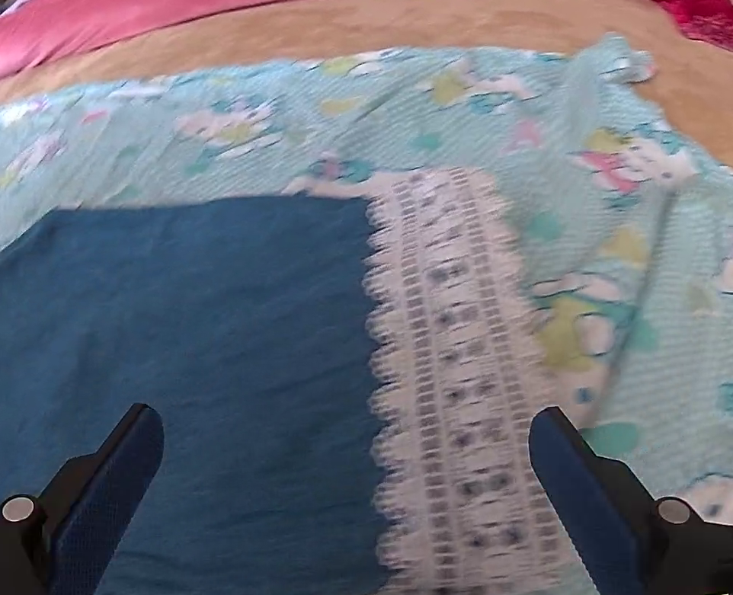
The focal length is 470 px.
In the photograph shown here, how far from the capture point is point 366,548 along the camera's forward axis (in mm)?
142

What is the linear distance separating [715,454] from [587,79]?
319 millimetres

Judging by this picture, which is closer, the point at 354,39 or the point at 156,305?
the point at 156,305

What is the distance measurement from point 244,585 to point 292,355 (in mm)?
98

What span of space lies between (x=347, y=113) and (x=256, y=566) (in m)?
0.325

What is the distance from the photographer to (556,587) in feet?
0.425

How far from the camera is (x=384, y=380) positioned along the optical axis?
18.4cm

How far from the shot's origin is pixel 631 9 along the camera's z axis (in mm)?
615

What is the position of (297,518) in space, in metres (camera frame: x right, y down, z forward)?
(-0.024, 0.079, 0.153)

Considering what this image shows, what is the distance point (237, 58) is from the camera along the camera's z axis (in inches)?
18.56

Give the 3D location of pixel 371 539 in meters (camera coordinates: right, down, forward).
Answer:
(0.002, 0.082, 0.144)

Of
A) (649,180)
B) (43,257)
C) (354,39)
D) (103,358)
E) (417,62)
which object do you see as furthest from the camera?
(354,39)

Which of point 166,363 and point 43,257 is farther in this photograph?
point 43,257

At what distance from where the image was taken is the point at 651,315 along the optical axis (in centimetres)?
19.2

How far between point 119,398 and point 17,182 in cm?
32.0

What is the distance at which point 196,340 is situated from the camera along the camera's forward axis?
8.05 inches

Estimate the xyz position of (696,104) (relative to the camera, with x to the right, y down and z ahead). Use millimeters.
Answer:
(341, -193, 362)

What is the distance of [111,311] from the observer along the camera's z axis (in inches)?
8.49

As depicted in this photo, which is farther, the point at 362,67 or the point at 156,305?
the point at 362,67

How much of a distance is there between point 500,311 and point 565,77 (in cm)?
26.6

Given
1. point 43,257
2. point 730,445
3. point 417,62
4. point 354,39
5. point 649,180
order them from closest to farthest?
1. point 730,445
2. point 43,257
3. point 649,180
4. point 417,62
5. point 354,39

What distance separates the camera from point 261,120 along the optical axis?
366 mm

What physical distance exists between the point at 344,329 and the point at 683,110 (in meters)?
0.398
